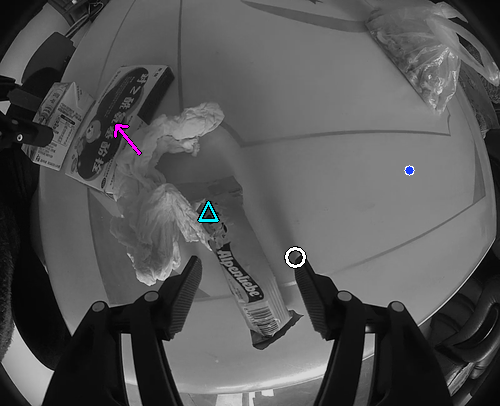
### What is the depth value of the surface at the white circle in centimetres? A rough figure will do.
about 13 centimetres

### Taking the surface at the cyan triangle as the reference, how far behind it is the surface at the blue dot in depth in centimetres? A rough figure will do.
about 3 centimetres

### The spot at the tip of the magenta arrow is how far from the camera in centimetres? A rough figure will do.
about 11 centimetres

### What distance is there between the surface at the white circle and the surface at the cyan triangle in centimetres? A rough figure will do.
about 7 centimetres

